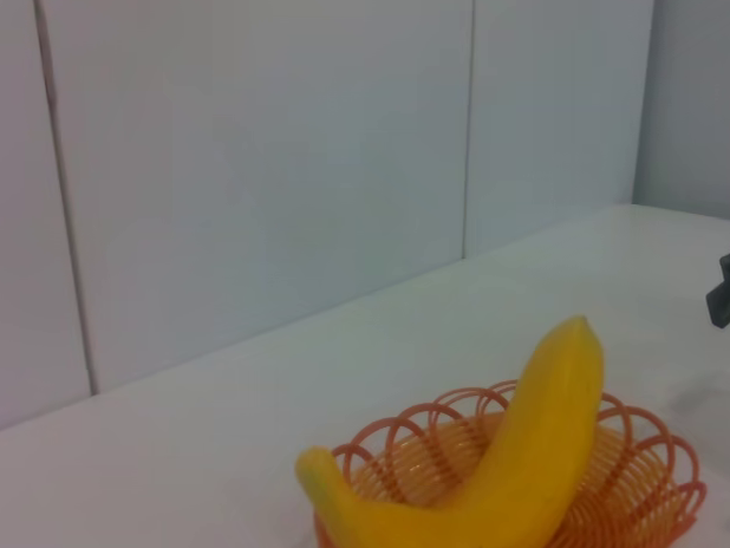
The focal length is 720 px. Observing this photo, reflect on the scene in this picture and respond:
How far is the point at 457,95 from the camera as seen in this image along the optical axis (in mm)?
632

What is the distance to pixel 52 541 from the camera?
327mm

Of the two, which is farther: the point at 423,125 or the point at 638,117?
the point at 638,117

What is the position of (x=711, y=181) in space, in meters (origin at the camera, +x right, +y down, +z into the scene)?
(0.414, -0.111, 0.874)

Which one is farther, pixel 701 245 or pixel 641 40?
pixel 641 40

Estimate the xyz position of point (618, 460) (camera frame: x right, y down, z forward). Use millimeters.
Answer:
(121, 89, 347)

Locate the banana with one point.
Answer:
(508, 464)

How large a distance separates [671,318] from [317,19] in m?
0.352

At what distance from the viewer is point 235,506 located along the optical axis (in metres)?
0.350

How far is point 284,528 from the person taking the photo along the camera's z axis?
1.097 feet

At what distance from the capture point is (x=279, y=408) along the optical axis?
438 mm

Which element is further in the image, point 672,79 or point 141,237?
point 672,79

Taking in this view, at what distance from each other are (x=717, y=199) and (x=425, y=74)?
46.8 cm

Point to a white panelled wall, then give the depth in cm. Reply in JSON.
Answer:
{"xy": [281, 168], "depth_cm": 51.1}

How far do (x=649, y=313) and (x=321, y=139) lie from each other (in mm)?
293

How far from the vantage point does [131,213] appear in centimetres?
43.7

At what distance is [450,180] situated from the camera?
2.154 feet

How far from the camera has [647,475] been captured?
33.5 centimetres

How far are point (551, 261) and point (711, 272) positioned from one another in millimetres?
142
